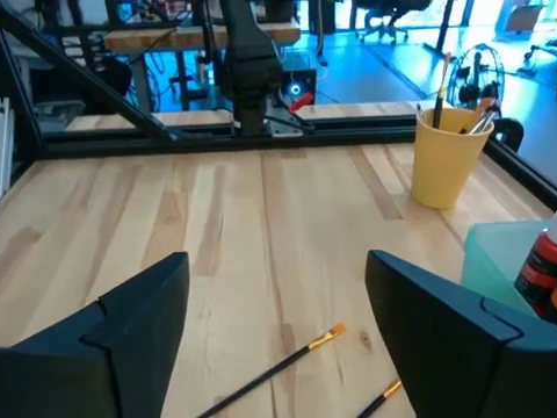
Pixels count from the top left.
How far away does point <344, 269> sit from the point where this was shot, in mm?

398

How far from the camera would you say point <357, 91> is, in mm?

3109

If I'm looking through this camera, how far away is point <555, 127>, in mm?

2645

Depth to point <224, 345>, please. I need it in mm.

322

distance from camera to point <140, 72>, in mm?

1516

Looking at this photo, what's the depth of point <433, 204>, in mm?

488

